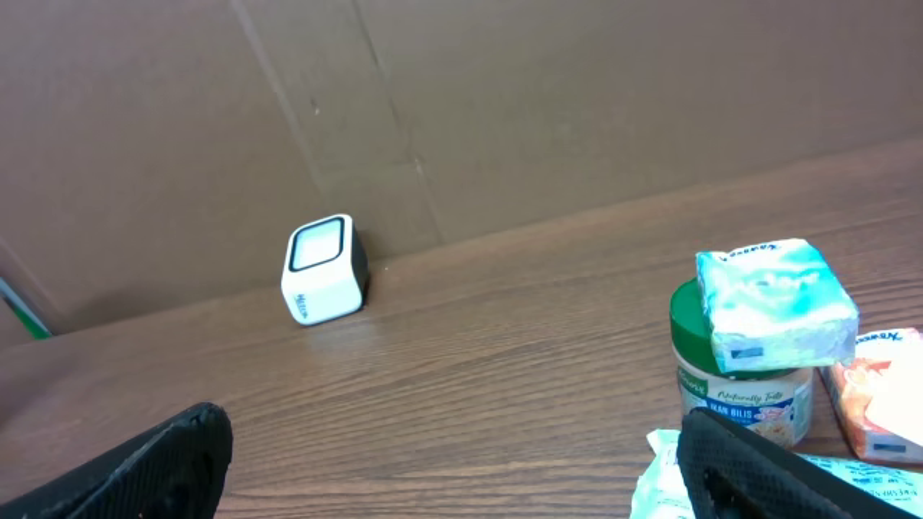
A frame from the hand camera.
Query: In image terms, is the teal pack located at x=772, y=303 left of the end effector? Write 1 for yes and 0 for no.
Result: 0
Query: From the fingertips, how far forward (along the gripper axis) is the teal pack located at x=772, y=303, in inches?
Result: Still 4.1 in.
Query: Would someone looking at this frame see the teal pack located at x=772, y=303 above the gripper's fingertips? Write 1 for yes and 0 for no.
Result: 1.
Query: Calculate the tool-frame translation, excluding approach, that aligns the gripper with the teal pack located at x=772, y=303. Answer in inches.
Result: Go 5.3 in to the right and 1.2 in down.
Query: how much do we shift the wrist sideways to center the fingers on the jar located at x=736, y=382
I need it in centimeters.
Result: From here, 12.9 cm to the right.
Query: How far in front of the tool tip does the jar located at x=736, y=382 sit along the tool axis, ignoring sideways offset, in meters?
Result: Roughly 0.102 m ahead of the tips.
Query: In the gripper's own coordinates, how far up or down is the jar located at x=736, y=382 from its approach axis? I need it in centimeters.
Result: The gripper's vertical error to the jar located at x=736, y=382, expressed in its own frame, is 7.2 cm down.
